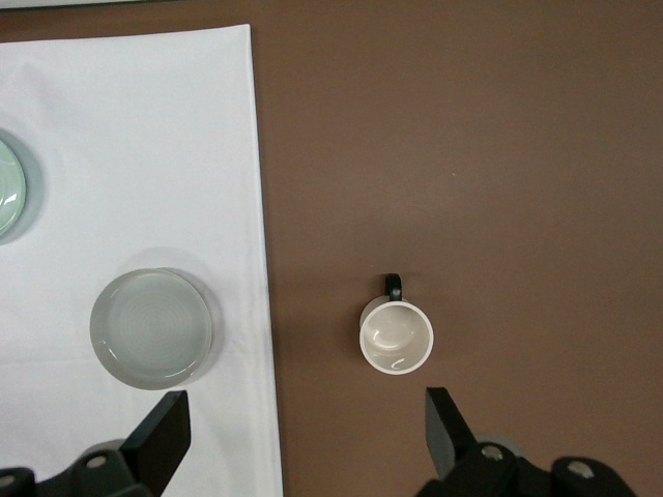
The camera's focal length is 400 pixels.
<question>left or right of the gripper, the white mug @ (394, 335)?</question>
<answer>Right.</answer>
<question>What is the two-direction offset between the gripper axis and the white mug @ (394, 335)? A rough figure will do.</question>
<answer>Right: 4in; down: 5in.</answer>
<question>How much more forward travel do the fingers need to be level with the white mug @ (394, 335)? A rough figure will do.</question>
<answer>16in.</answer>
